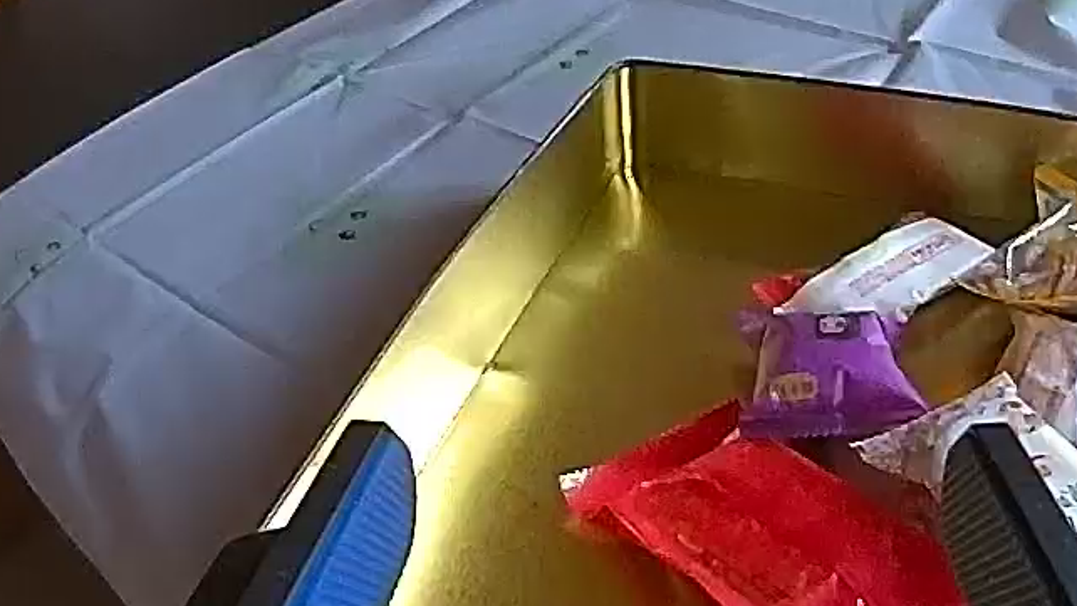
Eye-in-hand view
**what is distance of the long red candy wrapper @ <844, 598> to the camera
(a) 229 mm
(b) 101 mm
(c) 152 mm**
a

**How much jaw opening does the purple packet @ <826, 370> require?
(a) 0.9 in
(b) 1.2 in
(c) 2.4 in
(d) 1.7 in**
d

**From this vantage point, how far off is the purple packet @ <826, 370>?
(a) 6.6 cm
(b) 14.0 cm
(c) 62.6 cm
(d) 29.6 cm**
d

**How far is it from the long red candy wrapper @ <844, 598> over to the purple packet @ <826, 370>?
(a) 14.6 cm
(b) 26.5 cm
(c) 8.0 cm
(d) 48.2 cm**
c

